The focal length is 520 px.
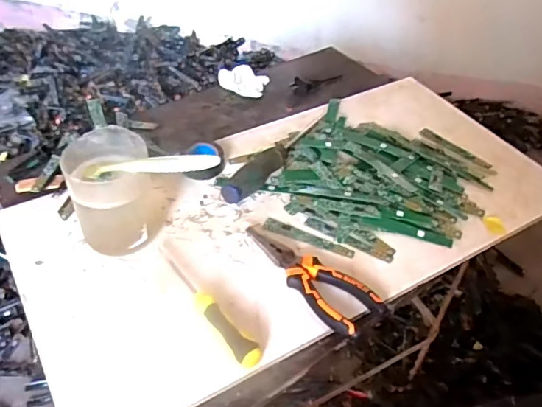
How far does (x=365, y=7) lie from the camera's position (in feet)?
4.285

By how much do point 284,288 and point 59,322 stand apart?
0.658ft

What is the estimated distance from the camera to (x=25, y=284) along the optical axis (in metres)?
0.478

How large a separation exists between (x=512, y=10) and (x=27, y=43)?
1.292m

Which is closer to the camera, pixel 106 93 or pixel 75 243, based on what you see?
pixel 75 243

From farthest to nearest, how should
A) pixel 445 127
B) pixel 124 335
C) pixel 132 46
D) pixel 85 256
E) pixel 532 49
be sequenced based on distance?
pixel 132 46 → pixel 532 49 → pixel 445 127 → pixel 85 256 → pixel 124 335

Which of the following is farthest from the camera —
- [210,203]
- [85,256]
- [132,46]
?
[132,46]

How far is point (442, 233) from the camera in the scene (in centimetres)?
54.8

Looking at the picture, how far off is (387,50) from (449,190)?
89.9 cm

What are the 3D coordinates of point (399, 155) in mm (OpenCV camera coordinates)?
(151, -56, 613)

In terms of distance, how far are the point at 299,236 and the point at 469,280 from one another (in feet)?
1.973

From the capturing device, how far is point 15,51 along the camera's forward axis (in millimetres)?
1455

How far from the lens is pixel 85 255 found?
20.01 inches

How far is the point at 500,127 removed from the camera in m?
1.293

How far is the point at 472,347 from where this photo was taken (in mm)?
870

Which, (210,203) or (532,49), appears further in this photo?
(532,49)

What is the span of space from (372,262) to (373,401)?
1.413 feet

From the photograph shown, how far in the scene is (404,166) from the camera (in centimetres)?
60.8

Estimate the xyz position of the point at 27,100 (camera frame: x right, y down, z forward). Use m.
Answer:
(-0.629, -0.265, 1.349)

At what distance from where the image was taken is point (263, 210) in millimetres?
565

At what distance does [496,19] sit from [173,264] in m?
1.139

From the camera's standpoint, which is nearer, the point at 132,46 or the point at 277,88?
the point at 277,88

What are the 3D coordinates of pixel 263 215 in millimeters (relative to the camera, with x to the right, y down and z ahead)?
(-8, 13, 559)
